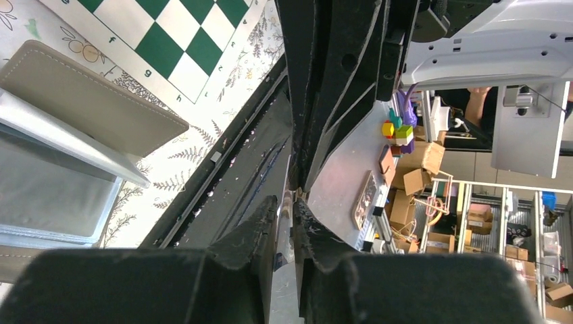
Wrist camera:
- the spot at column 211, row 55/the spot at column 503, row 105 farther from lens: the spot at column 503, row 105
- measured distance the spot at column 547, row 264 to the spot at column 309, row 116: 464.5 centimeters
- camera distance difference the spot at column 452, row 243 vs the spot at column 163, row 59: 358.6 centimeters
